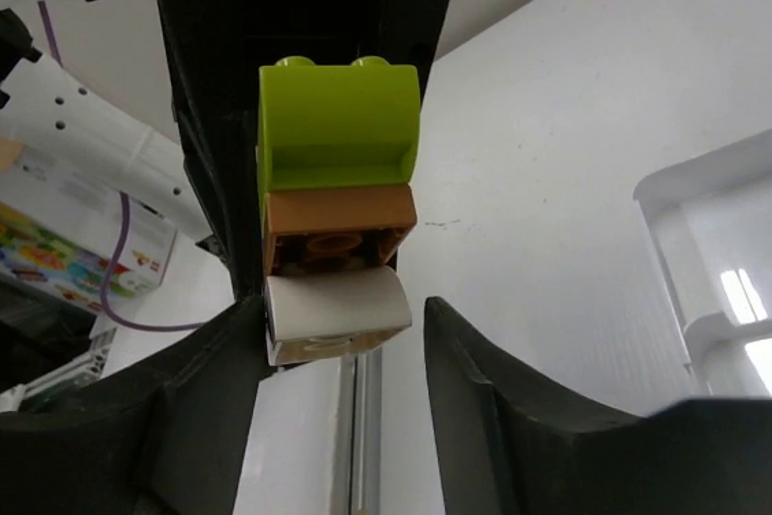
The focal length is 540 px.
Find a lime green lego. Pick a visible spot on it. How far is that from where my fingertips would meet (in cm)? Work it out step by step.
Where the fingertips would meet: pixel (342, 306), depth: about 14.9 cm
Lime green lego: pixel (338, 123), depth: about 10.5 cm
Forward = object depth - fingertip depth = 10.5 - 14.9 = -4.4 cm
Right of the fingertips: about 0.1 cm
Down from the fingertips: about -4.1 cm
Distance = sqrt(forward^2 + right^2 + down^2) = sqrt((-4.4)^2 + 0.1^2 + (-4.1)^2) = 6.0 cm
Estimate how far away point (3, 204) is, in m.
0.714
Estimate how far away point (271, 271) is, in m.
0.128
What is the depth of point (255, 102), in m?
0.145
